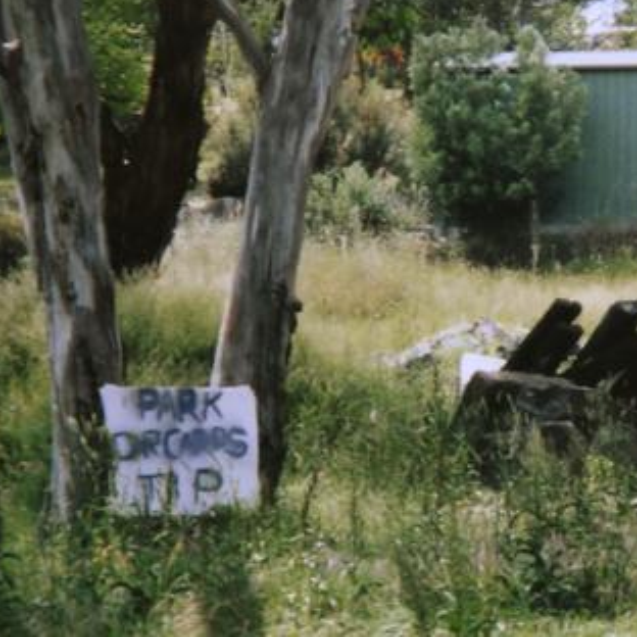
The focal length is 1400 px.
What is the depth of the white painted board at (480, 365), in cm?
866.4
